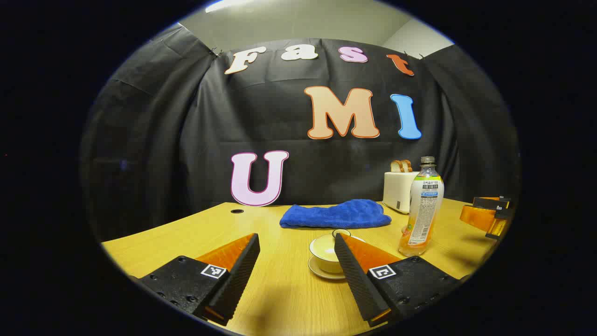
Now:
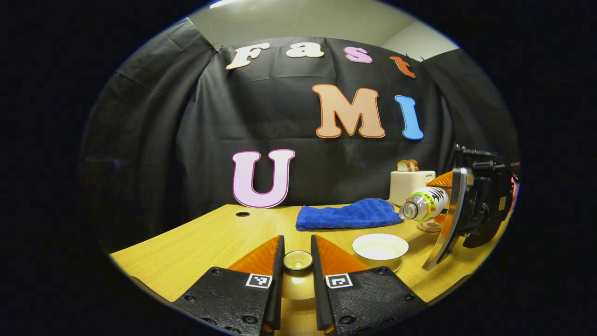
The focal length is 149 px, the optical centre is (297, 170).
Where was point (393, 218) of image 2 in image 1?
[378, 220]
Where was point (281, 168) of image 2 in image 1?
[275, 168]
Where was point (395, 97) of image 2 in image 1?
[391, 96]
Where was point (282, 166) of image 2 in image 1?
[276, 167]
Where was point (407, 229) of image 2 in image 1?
[390, 232]
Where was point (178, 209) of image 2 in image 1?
[181, 206]
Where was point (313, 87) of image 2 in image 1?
[305, 90]
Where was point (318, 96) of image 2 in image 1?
[310, 98]
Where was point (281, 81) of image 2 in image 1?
[276, 85]
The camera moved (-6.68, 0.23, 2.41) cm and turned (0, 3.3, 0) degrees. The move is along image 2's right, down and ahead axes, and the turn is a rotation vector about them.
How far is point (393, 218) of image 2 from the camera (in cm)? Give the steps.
In image 1: (378, 220)
Lens distortion: too large to triangulate
Depth ≈ 33.2 cm
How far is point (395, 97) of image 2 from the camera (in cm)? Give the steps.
In image 1: (391, 96)
Lens distortion: too large to triangulate
Depth ≈ 60.9 cm
